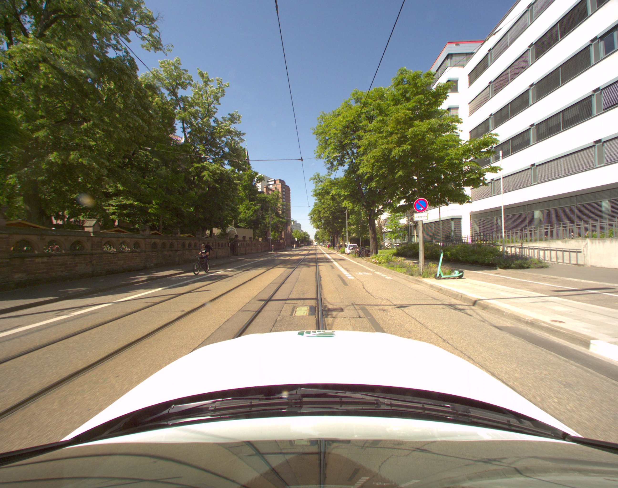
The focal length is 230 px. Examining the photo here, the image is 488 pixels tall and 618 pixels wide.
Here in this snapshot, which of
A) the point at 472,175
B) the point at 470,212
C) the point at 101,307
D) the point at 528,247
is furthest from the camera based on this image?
the point at 470,212

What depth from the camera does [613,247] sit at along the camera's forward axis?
9.98 m

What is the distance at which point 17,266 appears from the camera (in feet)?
27.9

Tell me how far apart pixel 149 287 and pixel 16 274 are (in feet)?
14.3

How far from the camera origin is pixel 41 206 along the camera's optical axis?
46.3ft

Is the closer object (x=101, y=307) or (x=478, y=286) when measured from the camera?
(x=101, y=307)

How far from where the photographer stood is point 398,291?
736 centimetres

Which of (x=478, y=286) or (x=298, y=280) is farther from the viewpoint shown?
(x=298, y=280)

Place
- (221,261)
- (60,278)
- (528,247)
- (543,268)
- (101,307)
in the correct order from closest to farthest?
(101,307)
(60,278)
(543,268)
(528,247)
(221,261)

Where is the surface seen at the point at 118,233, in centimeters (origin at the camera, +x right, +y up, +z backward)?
(-1272, 60, -1512)

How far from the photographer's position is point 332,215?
127ft

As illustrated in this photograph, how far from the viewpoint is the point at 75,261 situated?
34.7 ft

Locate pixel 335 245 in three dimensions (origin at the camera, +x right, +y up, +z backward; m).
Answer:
(5.81, -0.66, -61.77)

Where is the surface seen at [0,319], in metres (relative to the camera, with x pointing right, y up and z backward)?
(-7.56, -1.84, -5.59)

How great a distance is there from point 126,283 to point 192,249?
1072 cm

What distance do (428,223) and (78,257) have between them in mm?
33986

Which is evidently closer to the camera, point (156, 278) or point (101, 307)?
point (101, 307)

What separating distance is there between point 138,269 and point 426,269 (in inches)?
640

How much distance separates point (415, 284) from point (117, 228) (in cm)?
1744

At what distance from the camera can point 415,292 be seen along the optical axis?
7184mm

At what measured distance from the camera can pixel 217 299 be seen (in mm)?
6642

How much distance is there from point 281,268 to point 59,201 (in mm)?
17385

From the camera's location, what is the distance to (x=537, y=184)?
57.9 feet
